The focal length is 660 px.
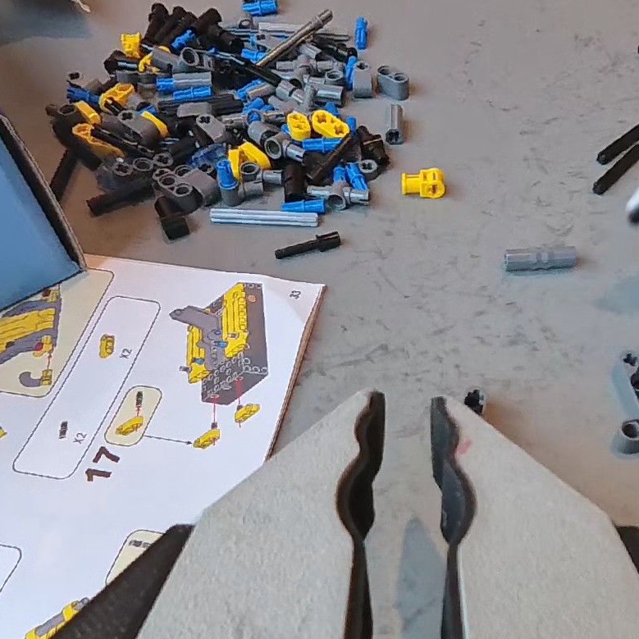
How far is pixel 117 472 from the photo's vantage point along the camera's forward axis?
19.2cm

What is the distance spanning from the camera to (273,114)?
0.287m

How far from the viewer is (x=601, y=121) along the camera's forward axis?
0.282 meters

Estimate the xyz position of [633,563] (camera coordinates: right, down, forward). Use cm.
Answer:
(4.2, 3.3, 7.8)

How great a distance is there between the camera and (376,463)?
0.122m

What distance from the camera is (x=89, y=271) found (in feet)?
0.822

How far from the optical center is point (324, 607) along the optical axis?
0.250 ft

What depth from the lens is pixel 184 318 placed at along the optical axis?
232 millimetres

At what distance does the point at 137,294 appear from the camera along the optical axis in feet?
0.792

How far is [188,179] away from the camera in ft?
0.884
